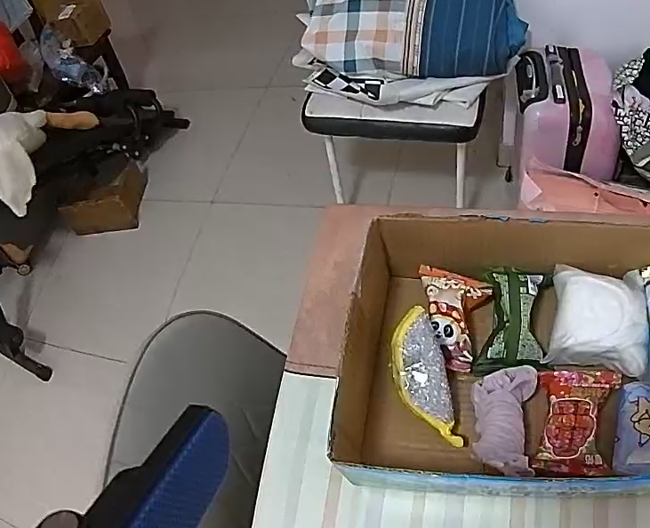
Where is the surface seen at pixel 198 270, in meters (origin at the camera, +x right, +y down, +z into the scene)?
(-0.390, 0.022, 1.645)

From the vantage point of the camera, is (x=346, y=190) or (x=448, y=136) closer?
(x=448, y=136)

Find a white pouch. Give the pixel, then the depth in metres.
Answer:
(589,321), 0.476 metres

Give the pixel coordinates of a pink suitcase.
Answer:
(572, 116)

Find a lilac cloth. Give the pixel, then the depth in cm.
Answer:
(502, 419), 46.3 cm

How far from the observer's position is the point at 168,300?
1605mm

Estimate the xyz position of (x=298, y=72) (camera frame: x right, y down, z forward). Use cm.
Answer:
(-13.0, -77.0, 212.5)

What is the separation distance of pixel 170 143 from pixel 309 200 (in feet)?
2.301

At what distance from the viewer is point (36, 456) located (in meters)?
1.414

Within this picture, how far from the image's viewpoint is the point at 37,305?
1.724 meters

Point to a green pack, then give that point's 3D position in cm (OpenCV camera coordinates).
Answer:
[511,321], at (18.1, 5.7, 50.8)

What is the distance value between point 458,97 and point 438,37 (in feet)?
0.485

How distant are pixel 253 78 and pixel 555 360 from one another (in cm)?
195.5

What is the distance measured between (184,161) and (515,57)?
1.248m

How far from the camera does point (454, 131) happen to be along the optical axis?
1181 mm

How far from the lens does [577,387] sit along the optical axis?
0.466 m

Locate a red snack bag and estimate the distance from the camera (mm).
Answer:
(573,423), 443 mm

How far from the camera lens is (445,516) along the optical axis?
0.470 meters

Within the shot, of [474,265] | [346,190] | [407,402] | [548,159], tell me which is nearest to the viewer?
[407,402]

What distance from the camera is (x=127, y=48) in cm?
260.8

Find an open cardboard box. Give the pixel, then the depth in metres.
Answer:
[358,356], 0.508 metres

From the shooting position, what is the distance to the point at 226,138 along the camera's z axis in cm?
197.1

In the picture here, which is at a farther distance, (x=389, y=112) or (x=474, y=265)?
(x=389, y=112)
